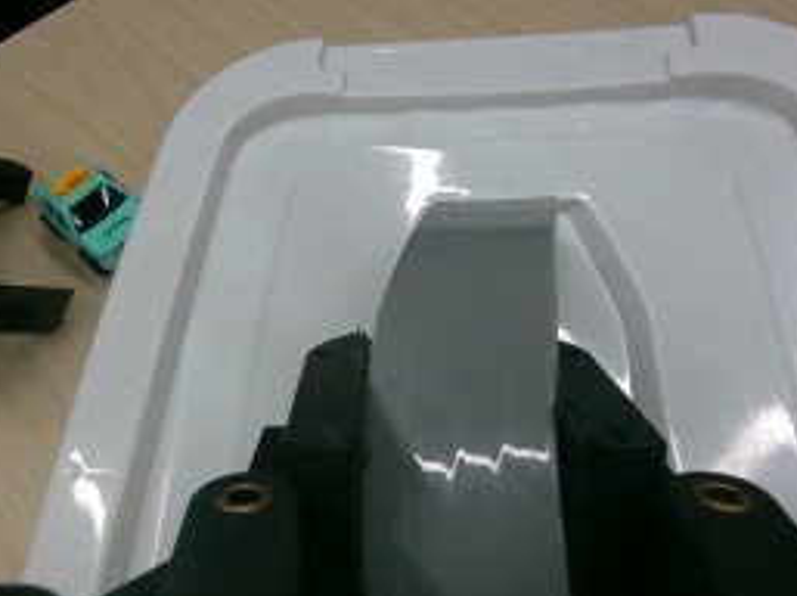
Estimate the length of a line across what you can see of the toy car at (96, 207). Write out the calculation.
Physical span ≈ 3.8 cm
Edges: (66, 241), (118, 184)
Span in pixels = sqrt((118 - 66)^2 + (241 - 184)^2) = 77 px
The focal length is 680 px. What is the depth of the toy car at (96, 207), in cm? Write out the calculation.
Distance from the camera = focal length * physical span / span in pixels = 680 * 3.8 / 77 = 33.6 cm
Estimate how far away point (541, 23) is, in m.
0.400
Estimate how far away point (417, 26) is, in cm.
40.9
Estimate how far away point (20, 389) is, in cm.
31.1
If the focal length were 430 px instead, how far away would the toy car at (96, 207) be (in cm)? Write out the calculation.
Distance from the camera = focal length * physical span / span in pixels = 430 * 3.8 / 77 = 21.2 cm
